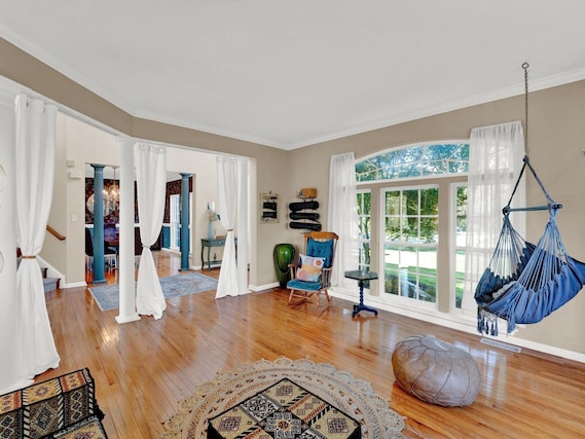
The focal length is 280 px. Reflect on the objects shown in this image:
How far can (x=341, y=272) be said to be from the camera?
4708 millimetres

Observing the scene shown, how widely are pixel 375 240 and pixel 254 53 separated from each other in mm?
3098

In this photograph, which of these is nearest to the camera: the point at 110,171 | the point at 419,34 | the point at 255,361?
the point at 419,34

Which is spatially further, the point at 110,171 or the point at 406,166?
the point at 110,171

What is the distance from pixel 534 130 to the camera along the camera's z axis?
3040 millimetres

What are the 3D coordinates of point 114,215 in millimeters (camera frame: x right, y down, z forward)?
(-5955, -139, 9323)

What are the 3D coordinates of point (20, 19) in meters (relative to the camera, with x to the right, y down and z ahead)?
(-1.98, -1.46, 2.02)

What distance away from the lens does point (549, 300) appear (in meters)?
2.32

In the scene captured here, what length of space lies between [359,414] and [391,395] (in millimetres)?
383

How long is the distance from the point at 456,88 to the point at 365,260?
2.66 m

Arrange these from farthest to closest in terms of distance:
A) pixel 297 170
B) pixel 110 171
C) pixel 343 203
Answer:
pixel 110 171
pixel 297 170
pixel 343 203

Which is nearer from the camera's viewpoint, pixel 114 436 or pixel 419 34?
pixel 114 436

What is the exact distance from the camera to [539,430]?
1903 mm

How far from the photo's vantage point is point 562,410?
6.87 feet

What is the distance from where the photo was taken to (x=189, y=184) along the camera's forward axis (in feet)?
26.6

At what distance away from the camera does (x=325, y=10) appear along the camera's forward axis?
198 centimetres

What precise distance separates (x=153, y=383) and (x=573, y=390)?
3.49 m

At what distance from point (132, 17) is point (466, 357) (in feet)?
12.0

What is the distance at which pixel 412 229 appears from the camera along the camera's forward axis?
411 cm

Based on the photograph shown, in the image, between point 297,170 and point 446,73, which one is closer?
point 446,73

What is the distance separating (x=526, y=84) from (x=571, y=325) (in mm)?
2433

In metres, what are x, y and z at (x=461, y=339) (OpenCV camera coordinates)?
(1.94, 1.39, 3.26)

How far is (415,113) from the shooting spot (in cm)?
386
